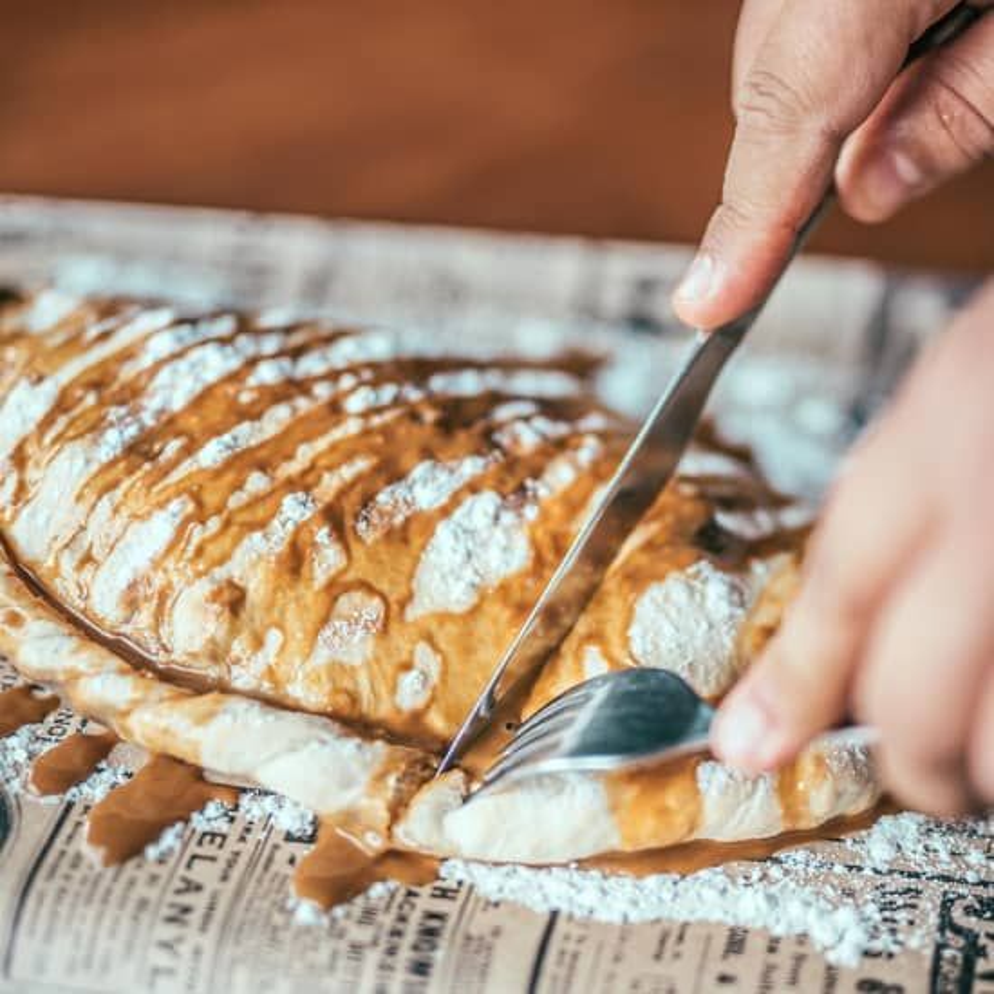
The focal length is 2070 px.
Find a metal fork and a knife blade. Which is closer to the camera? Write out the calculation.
Metal fork: pixel (615, 727), depth ≈ 42.4 cm
Knife blade: pixel (608, 523), depth ≈ 49.5 cm
Compare the depths: 42.4 < 49.5
Closer: metal fork
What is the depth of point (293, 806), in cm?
47.1
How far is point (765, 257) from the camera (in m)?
0.478
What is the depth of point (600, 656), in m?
0.482
